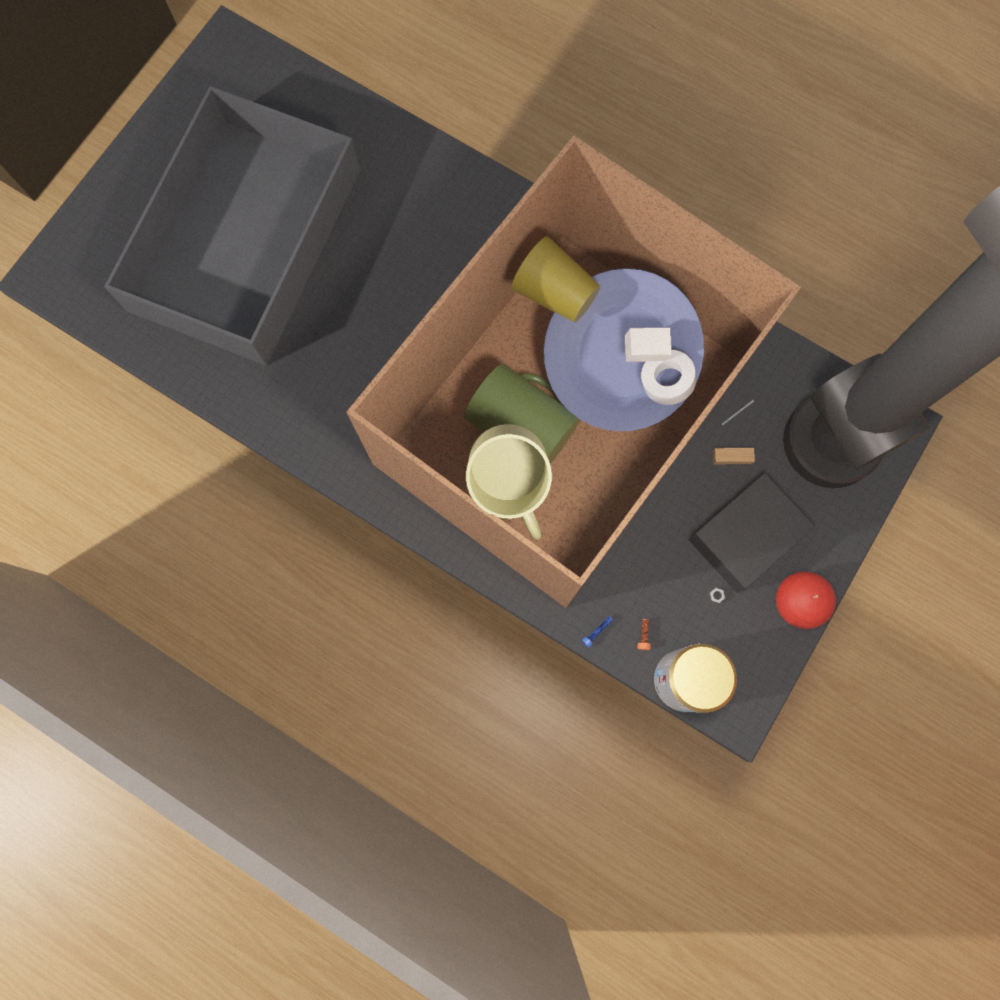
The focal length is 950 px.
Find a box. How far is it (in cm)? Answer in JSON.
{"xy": [751, 533], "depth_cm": 113.5}
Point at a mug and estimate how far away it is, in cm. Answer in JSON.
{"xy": [522, 408], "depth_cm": 112.3}
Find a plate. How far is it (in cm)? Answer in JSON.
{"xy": [601, 352], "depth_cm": 114.1}
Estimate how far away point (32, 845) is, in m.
1.705
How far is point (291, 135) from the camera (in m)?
1.256
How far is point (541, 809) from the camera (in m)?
1.722
